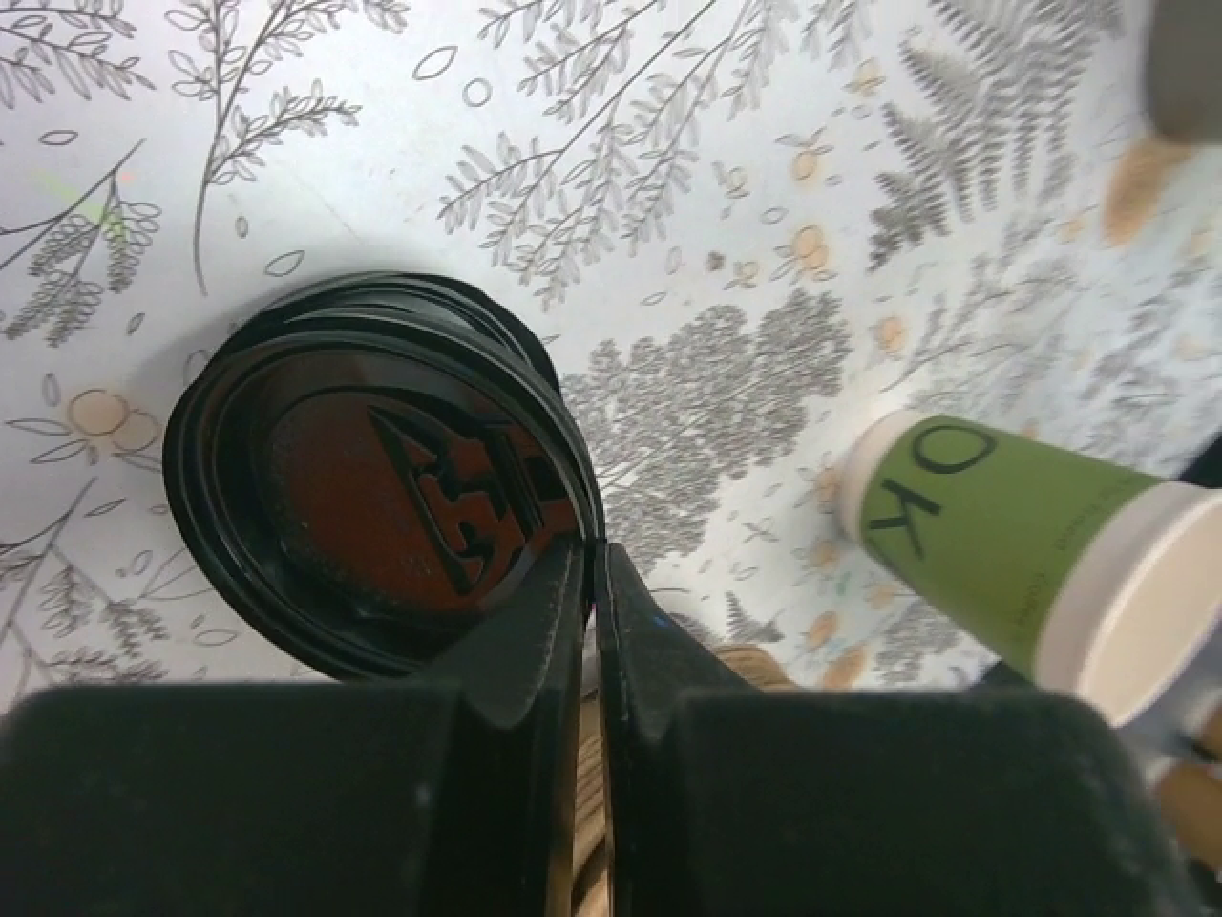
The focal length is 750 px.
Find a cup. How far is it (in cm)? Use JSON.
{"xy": [1075, 562], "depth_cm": 21.5}
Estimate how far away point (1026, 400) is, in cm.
34.8
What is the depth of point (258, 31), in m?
0.148
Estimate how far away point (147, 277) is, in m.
0.154
